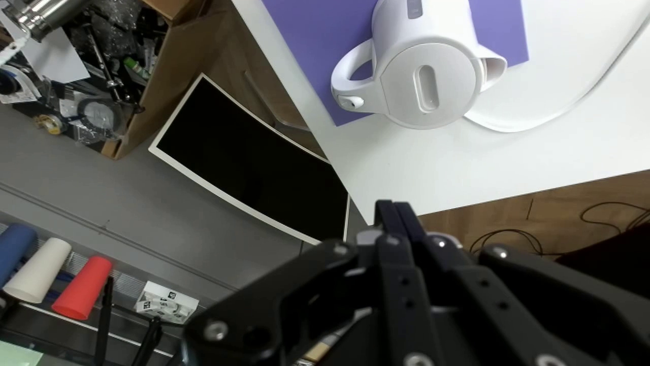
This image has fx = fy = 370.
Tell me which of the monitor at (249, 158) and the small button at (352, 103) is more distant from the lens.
monitor
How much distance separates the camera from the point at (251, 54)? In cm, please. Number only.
139.0
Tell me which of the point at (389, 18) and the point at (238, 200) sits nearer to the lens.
point at (389, 18)
